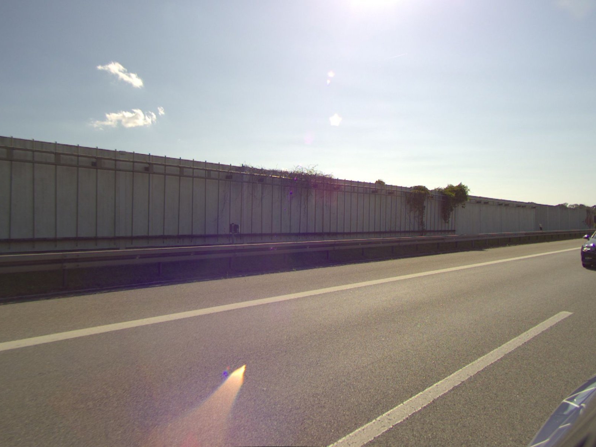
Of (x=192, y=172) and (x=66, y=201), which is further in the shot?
(x=192, y=172)

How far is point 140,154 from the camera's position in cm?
994

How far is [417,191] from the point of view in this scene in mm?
19500

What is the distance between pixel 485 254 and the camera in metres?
16.4

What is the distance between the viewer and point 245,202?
12.4 metres

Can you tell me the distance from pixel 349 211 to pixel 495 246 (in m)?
11.2

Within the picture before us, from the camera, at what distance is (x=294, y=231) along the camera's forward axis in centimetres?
1398

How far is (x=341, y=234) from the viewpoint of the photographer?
624 inches

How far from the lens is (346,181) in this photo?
16.0m

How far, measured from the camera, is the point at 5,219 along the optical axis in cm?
789

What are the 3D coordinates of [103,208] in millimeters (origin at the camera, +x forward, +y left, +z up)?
(9306, 5030, 385)

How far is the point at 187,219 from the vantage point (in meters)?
10.9

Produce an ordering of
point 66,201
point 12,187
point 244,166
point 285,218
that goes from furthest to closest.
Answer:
point 285,218, point 244,166, point 66,201, point 12,187

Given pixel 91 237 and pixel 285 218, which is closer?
pixel 91 237

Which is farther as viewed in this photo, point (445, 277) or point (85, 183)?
point (445, 277)

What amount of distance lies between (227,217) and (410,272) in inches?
229

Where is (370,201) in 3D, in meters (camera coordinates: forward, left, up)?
(17.15, -3.32, 0.97)

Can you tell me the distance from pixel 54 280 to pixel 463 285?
886 centimetres

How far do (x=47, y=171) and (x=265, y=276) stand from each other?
573 centimetres

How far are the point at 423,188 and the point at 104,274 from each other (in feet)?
55.0

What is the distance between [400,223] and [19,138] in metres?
15.9

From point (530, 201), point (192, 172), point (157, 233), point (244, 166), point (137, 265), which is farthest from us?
point (530, 201)

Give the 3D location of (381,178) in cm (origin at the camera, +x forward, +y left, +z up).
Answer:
(1789, -397, 206)
